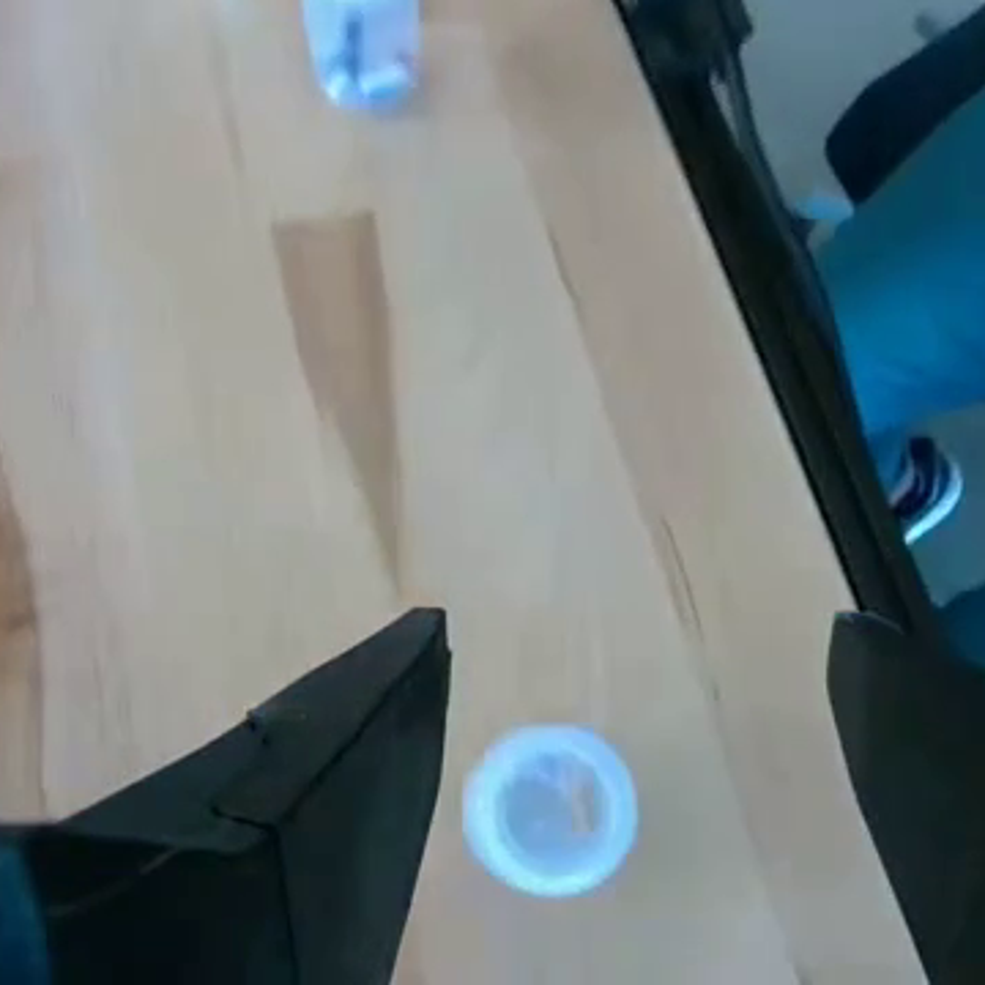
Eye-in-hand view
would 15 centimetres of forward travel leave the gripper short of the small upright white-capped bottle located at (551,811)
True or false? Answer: false
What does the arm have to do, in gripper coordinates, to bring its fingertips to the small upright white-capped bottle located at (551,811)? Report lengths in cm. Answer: left: 1.7, down: 9.4, forward: 8.5
